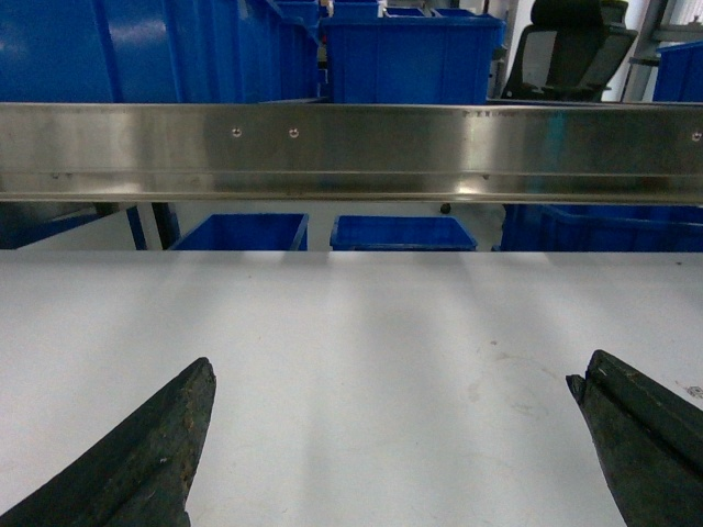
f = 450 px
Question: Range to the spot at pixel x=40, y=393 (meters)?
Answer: It's about 0.349 m away.

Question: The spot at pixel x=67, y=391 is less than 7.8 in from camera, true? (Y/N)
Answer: N

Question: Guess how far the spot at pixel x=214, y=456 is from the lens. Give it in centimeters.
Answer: It's roughly 29.8 cm from the lens.

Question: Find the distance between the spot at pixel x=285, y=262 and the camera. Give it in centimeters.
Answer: Depth: 52.9 cm.

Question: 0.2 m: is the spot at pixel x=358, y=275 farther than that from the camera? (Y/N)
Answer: Y

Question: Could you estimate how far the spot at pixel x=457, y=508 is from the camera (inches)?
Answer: It's 10.6 in away.

